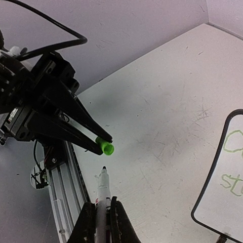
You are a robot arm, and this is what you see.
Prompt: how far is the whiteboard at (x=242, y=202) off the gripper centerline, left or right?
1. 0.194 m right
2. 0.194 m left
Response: 1.

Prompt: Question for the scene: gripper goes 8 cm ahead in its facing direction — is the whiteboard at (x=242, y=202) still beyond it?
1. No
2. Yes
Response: 1.

